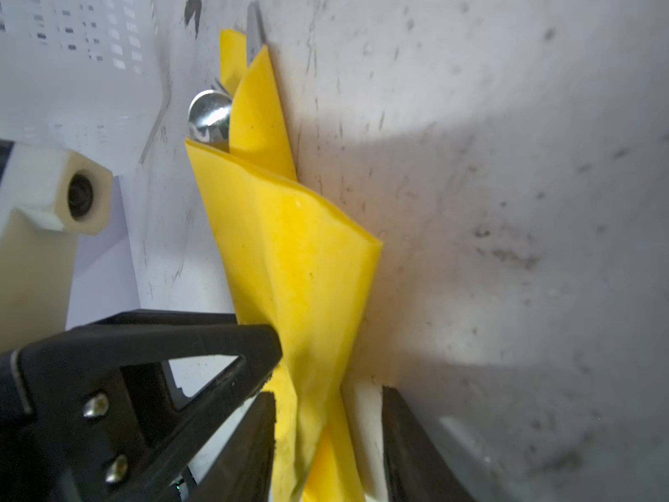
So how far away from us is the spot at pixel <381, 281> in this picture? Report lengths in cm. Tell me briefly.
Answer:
Somewhere near 9.4 centimetres.
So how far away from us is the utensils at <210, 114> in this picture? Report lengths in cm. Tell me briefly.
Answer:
Somewhere near 12.0 centimetres.
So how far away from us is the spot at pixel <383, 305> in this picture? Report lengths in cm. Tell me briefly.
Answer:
Somewhere near 9.5 centimetres.
